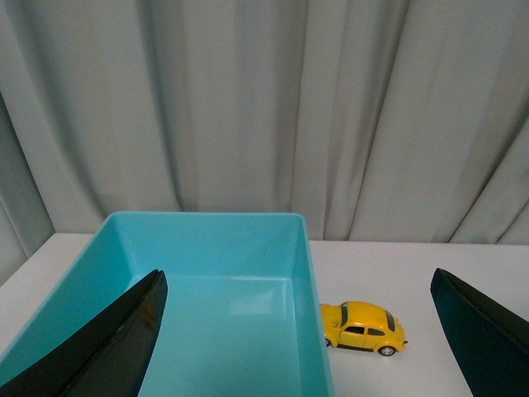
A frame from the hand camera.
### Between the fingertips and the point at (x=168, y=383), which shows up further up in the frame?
the fingertips

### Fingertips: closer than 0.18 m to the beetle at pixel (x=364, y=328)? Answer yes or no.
no

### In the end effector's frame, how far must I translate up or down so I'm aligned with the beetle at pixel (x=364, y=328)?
down: 0.216 m

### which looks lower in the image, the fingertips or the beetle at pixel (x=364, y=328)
the beetle at pixel (x=364, y=328)

